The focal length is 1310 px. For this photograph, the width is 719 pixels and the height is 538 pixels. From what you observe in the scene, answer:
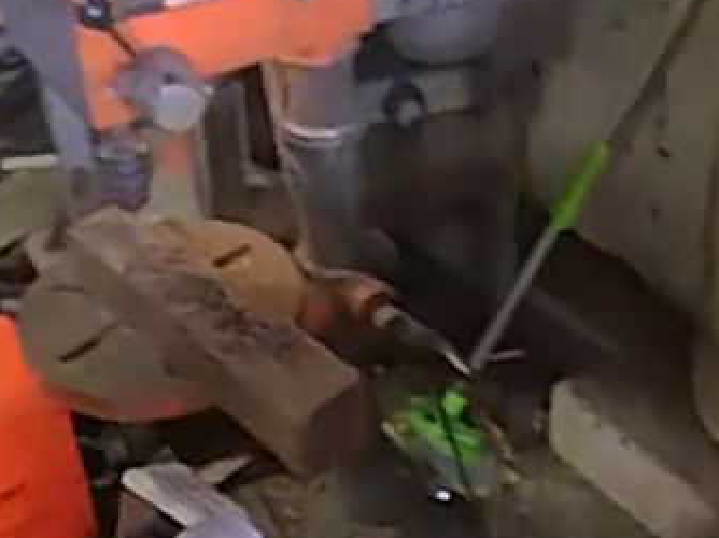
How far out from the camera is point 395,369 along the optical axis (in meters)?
1.931

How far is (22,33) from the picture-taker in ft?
3.937

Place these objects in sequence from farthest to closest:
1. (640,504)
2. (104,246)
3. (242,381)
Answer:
(640,504) → (104,246) → (242,381)

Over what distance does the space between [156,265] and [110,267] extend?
0.080 m

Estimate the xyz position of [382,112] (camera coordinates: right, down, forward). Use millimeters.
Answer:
(35, -240, 1998)

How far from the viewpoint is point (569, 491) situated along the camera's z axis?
1948 millimetres

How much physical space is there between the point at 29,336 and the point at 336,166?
0.405 metres

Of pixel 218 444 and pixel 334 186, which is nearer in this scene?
pixel 334 186

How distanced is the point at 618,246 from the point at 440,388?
1.196 feet

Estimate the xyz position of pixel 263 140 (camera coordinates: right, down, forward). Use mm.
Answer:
(-140, -188, 1904)

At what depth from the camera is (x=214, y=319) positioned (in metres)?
1.297

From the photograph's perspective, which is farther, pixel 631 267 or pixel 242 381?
pixel 631 267

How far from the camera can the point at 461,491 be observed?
193.1 centimetres

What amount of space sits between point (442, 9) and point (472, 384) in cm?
79.1

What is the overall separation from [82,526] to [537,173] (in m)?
0.904

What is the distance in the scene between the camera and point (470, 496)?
1941 millimetres

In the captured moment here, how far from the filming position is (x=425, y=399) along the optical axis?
6.524 ft

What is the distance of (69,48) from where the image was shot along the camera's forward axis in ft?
3.844

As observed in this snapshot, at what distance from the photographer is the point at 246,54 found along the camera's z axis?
1.336 meters

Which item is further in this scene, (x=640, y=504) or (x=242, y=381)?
(x=640, y=504)

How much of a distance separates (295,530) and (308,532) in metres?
0.024

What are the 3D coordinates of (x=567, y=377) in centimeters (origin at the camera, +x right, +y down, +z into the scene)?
(31.0, 16.1, 196.9)

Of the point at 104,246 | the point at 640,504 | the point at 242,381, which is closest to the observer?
the point at 242,381
